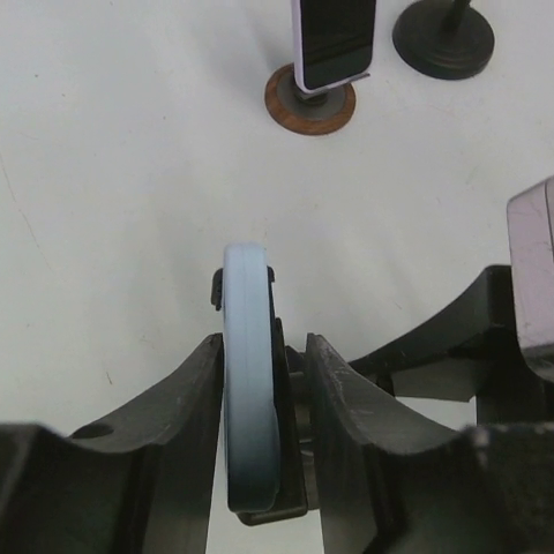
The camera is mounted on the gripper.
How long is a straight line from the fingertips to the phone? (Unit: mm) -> Approximately 313 millimetres
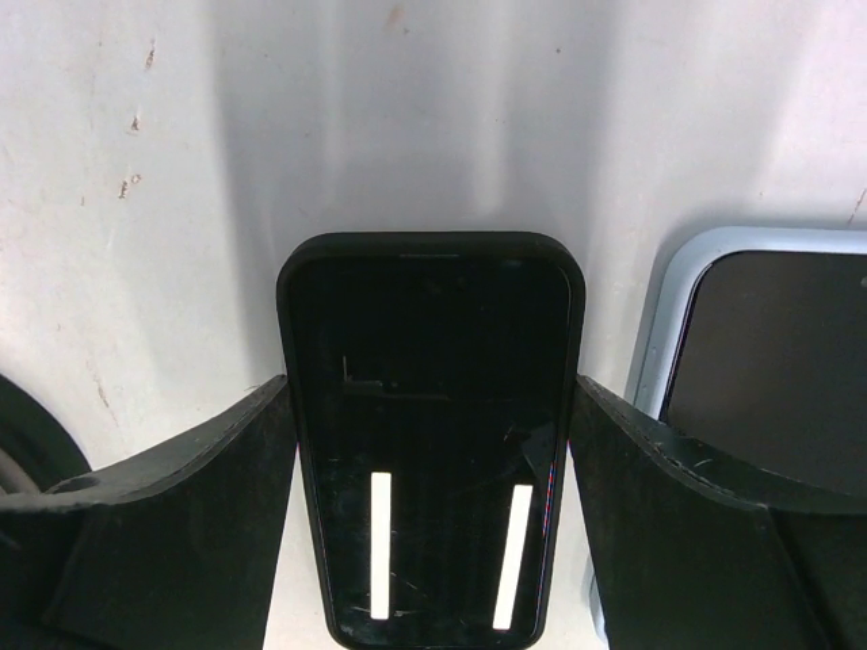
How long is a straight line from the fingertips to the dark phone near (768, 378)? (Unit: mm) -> Approximately 92 millimetres
